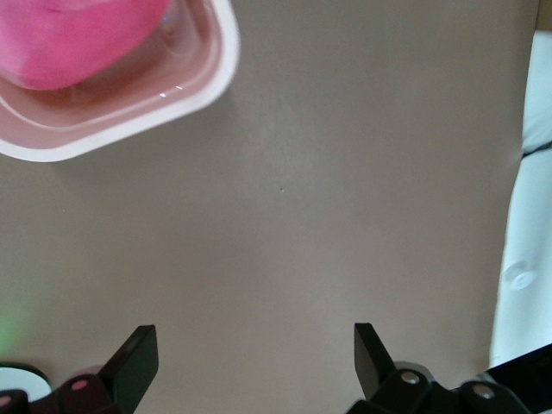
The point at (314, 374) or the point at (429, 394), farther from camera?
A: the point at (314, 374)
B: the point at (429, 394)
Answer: A: the point at (314, 374)
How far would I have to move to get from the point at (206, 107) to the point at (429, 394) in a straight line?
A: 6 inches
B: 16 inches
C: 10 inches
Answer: B: 16 inches
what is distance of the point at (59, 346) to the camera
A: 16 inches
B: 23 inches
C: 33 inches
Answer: B: 23 inches
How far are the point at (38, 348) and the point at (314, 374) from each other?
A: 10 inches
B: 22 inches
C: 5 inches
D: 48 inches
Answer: B: 22 inches
